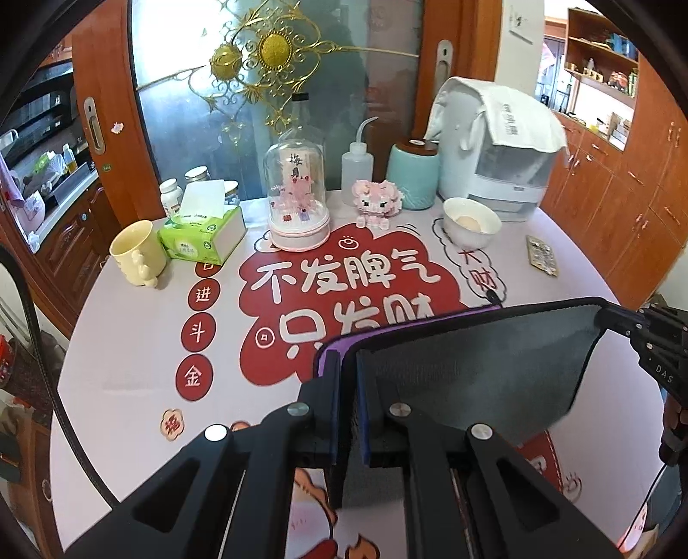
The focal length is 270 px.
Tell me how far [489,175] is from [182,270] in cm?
59.0

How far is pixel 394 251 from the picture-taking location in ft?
1.430

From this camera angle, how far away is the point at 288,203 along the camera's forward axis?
15.84 inches

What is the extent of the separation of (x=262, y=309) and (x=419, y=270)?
0.812 feet

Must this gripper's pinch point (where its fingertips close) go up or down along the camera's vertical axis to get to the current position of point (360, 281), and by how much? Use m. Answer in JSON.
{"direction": "up", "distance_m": 0.049}

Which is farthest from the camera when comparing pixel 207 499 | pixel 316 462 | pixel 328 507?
pixel 328 507

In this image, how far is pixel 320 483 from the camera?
0.696 feet

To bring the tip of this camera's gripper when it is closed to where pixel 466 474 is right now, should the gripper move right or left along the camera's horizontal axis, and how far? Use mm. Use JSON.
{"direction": "right", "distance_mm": 37}

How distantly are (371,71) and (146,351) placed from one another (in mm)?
650

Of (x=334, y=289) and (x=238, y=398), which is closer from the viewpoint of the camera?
(x=238, y=398)

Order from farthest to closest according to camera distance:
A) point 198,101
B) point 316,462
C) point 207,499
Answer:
point 198,101, point 316,462, point 207,499

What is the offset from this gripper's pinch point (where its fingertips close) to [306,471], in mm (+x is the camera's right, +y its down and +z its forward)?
(-36, 147, 91)

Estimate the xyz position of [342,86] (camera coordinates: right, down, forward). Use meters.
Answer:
(0.000, -0.423, 0.425)

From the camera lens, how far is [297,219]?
41.0 cm

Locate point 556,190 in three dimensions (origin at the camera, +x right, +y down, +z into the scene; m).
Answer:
(1.718, -0.812, 1.485)

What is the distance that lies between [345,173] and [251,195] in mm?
235

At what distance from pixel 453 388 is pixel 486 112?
42.2 centimetres

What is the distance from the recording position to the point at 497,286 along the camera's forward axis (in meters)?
0.391

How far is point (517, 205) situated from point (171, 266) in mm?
725

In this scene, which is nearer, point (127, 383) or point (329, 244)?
point (127, 383)

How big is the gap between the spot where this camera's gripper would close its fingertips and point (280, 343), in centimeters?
20.6

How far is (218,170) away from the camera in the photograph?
19.91 inches

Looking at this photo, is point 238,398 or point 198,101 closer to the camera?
point 238,398

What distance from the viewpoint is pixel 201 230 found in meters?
0.366

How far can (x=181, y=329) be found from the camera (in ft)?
1.067

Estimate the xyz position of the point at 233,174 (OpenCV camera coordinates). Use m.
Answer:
(-0.247, -0.265, 0.524)

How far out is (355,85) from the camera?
428 mm
